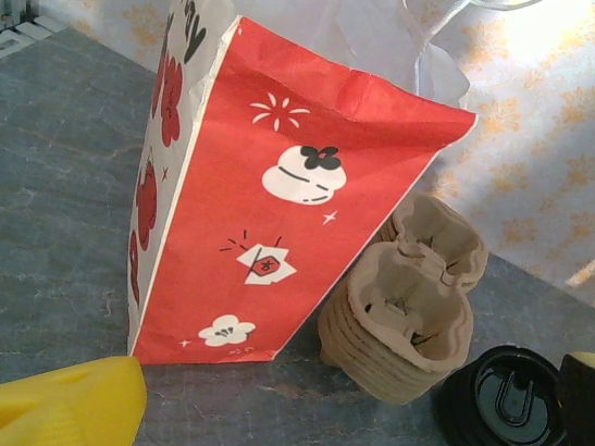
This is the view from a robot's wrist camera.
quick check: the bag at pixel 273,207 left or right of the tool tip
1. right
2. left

2.

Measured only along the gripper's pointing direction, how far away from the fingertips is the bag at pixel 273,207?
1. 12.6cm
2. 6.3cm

1.

